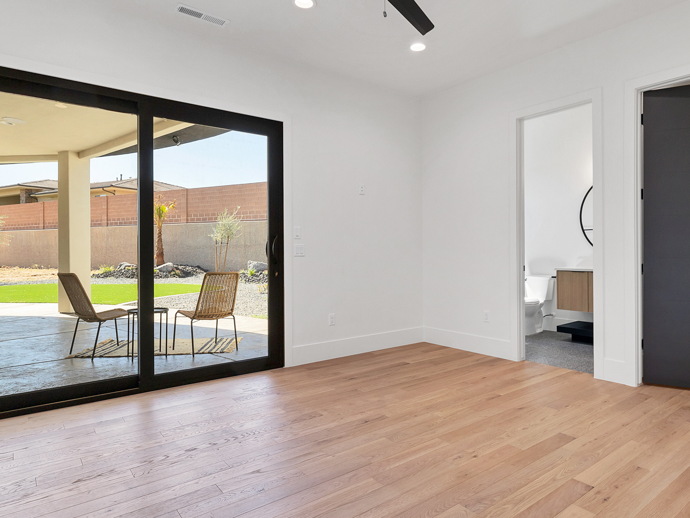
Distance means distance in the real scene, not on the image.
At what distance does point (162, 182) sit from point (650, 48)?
3.95 meters

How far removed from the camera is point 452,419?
9.35ft

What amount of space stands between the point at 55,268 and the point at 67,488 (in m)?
1.84

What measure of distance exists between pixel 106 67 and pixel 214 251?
1579 mm

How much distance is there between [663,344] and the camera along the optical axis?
3.32 metres

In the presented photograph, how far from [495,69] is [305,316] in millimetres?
3111

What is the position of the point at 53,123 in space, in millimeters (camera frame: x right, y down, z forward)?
(-2064, -968, 3410)

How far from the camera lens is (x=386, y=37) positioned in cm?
375

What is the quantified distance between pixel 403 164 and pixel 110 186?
117 inches

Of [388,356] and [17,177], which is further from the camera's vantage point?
[388,356]

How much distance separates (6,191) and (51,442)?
169 cm

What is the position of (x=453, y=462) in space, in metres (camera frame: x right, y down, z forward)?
(0.56, 1.04, 2.25)

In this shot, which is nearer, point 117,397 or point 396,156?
point 117,397

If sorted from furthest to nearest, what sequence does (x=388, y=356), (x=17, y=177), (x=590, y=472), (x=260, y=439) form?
1. (x=388, y=356)
2. (x=17, y=177)
3. (x=260, y=439)
4. (x=590, y=472)

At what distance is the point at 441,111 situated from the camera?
5090 millimetres

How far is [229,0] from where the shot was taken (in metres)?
3.29

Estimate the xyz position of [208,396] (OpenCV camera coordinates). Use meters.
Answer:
(-1.00, 1.03, 3.46)

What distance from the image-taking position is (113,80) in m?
3.47

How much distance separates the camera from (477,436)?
257 centimetres

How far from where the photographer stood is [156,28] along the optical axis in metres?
3.66

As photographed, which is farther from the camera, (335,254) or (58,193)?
(335,254)

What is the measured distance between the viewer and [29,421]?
3031mm

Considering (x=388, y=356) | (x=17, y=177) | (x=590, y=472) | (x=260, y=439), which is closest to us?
(x=590, y=472)
